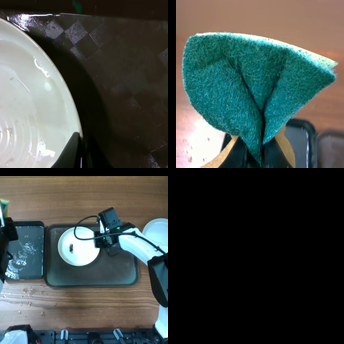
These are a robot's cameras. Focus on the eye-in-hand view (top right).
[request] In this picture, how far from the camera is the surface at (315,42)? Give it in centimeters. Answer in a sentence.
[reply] The surface at (315,42) appears at a camera distance of 48.6 cm.
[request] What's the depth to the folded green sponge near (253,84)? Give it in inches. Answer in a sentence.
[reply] The distance between the lens and the folded green sponge near (253,84) is 2.9 in.
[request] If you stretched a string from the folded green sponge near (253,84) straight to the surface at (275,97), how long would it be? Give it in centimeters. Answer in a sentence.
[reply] The direct distance between the folded green sponge near (253,84) and the surface at (275,97) works out to 1.3 cm.
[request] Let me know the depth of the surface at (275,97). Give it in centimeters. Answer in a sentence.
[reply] The camera is separated from the surface at (275,97) by 7.3 cm.
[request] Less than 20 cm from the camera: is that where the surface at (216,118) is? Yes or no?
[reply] yes
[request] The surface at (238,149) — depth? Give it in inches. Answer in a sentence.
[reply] Looking through the camera, the surface at (238,149) is about 2.7 in away.
